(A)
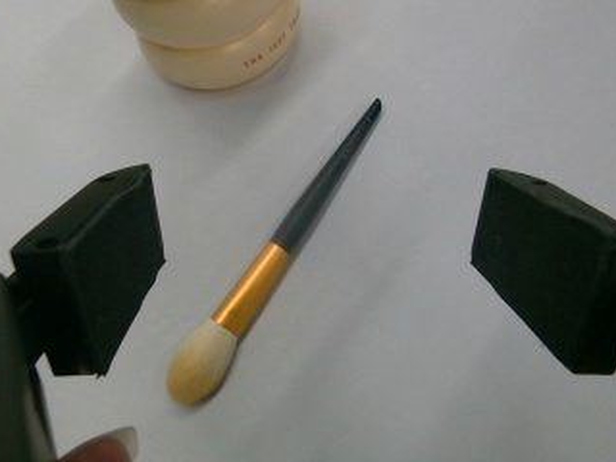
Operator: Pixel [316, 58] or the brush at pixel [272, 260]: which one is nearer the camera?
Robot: the brush at pixel [272, 260]
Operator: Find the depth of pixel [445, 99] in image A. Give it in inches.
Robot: 9.4 inches
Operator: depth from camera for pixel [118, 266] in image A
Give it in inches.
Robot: 3.2 inches
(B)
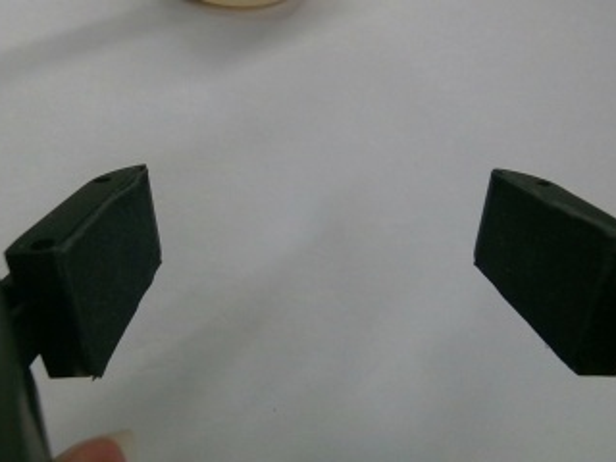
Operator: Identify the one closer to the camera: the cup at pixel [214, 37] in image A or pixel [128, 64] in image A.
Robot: the cup at pixel [214, 37] in image A
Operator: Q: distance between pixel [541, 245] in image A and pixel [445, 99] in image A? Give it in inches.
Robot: 6.9 inches
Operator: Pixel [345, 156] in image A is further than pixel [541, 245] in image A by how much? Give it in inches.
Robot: 5.4 inches
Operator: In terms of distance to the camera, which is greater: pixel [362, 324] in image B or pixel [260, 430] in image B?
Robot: pixel [362, 324] in image B
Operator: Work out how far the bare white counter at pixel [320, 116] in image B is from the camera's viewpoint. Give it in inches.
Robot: 7.9 inches
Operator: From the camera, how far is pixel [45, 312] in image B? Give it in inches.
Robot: 2.7 inches
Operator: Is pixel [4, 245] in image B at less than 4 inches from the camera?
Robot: no
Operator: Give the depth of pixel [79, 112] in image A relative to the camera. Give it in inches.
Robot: 10.4 inches
